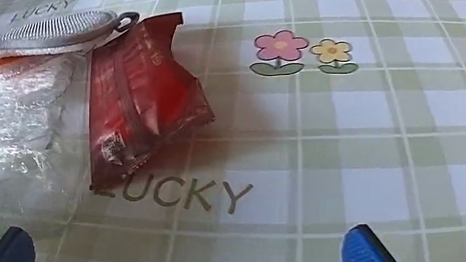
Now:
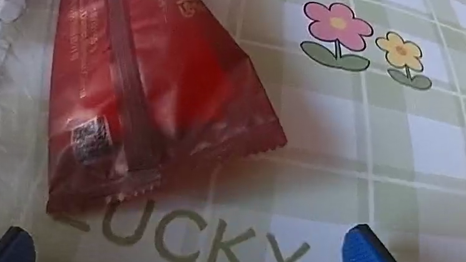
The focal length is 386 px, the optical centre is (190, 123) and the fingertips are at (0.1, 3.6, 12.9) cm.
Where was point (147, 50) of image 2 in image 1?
[138, 89]
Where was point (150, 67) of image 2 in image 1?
[140, 98]
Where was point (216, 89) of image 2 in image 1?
[178, 101]
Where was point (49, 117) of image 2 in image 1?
[89, 139]
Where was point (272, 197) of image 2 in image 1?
[226, 160]
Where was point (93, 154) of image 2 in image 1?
[114, 153]
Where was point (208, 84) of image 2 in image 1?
[173, 100]
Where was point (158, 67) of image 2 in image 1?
[144, 97]
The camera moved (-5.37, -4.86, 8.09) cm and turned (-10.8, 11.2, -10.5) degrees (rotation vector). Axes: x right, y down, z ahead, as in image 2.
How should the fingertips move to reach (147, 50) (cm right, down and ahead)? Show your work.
In image 1: (138, 89)
Lens distortion: small
Corrected for the turn = (138, 89) rotated by (10.8, -11.2, 10.5) degrees = (70, -7)
Shift in x = 70 − 147 = -77 px
Pixels from centre = 70 − 190 = -120 px
Depth = (focal length × move right − pixels from centre × move ahead) ÷ shift = (386 × (-5.37) − (-120) × 8.09) ÷ (-77) = (-2072.82 − (-970.8)) ÷ (-77) = -1102.02 ÷ (-77) = 14.3 cm
Right of the camera = (x − centre x) × depth ÷ focal length = (147 − 190) × 14.3 ÷ 386 = -1.6 cm
Down from the camera = (y − centre y) × depth ÷ focal length = (50 − 123) × 14.3 ÷ 386 = -2.7 cm
From the fingertips = (right, down, depth) − fingertips = (-1.6, -2.7, 14.3) − (0.1, 3.6, 12.9) = (-1.7, -6.3, 1.4) cm
Between the fingers? no
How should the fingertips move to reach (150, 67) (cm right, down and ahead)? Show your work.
In image 1: (140, 98)
Lens distortion: small
Corrected for the turn = (140, 98) rotated by (10.8, -11.2, 10.5) degrees = (70, 4)
Shift in x = 70 − 150 = -80 px
Pixels from centre = 70 − 190 = -120 px
Depth = (focal length × move right − pixels from centre × move ahead) ÷ shift = (386 × (-5.37) − (-120) × 8.09) ÷ (-80) = (-2072.82 − (-970.8)) ÷ (-80) = -1102.02 ÷ (-80) = 13.8 cm
Right of the camera = (x − centre x) × depth ÷ focal length = (150 − 190) × 13.8 ÷ 386 = -1.4 cm
Down from the camera = (y − centre y) × depth ÷ focal length = (67 − 123) × 13.8 ÷ 386 = -2.0 cm
From the fingertips = (right, down, depth) − fingertips = (-1.4, -2.0, 13.8) − (0.1, 3.6, 12.9) = (-1.5, -5.6, 0.9) cm
Between the fingers? no
